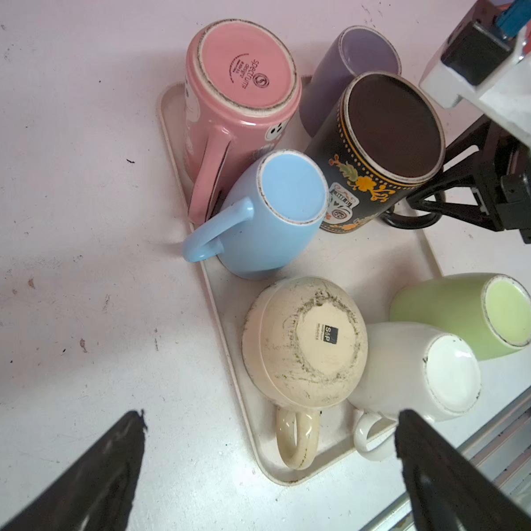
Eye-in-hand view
<question>How far the fingers are from the tray at (362,267)?
(a) 534 mm (b) 269 mm (c) 135 mm (d) 1060 mm</question>
<answer>b</answer>
<question>how much do i slide the jaws over and up or down so they're lined up on the blue mug at (284,207)
(a) right: 12 mm / up: 27 mm (b) right: 12 mm / down: 27 mm</question>
<answer>a</answer>
<question>How far is the blue mug at (284,207) beyond where the jaws currently end, along the gripper axis?
(a) 138 mm (b) 97 mm</question>
<answer>a</answer>
